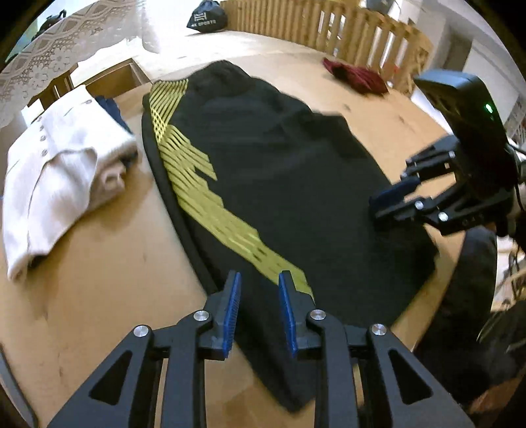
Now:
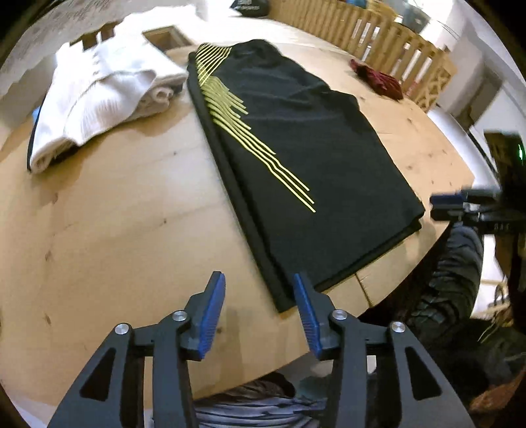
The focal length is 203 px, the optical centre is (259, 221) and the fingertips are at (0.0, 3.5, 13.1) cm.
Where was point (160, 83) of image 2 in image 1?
[105, 164]
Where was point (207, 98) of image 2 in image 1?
[166, 164]
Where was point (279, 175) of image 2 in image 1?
[262, 265]
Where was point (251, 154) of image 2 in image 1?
[226, 247]
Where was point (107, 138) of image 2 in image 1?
[73, 237]
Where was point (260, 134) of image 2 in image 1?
[234, 207]
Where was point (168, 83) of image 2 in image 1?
[115, 160]
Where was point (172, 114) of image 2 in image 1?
[132, 194]
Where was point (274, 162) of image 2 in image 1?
[255, 245]
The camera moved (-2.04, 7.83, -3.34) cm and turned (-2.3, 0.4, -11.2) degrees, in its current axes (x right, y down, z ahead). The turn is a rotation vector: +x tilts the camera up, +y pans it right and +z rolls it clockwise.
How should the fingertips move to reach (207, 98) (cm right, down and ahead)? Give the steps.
Same point in image 1: (166, 164)
Lens distortion: too large to triangulate
Depth by eye ≈ 23.4 cm
Right of the camera ≈ -7.2 cm
Down from the camera ≈ -16.9 cm
From the fingertips = (right, down, depth) - fingertips = (-7.2, -16.9, 23.4) - (0.0, 3.5, 13.1) = (-7.2, -20.4, 10.3) cm
Is that point where the fingertips would close? no
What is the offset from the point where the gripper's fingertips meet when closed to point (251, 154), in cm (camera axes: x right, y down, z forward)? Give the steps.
Same point in image 1: (226, 247)
Lens distortion: small
With the camera's turn undone = (226, 247) rotated by (2.3, -0.4, 11.2) degrees = (221, 232)
Parallax in y = 232 - 154 = 78 px
Pixels from centre = 232 - 221 = 11 px
Depth = (focal length · move down - pixels from centre · move ahead) / parallax = (203 · 7.83 - 11 · (-3.34)) / 78 = (1589.49 - (-36.74)) / 78 = 1626.23 / 78 = 20.8 cm
Right of the camera ≈ -0.9 cm
Down from the camera ≈ -7.2 cm
From the fingertips = (right, down, depth) - fingertips = (-0.9, -7.2, 20.8) - (0.0, 3.5, 13.1) = (-0.9, -10.7, 7.7) cm
Is that point where the fingertips would close? no
